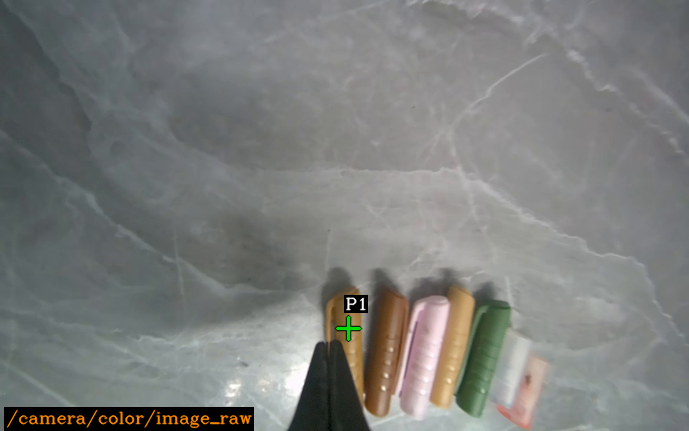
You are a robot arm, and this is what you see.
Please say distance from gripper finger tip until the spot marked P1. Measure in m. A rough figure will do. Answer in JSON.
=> {"result_m": 0.02}
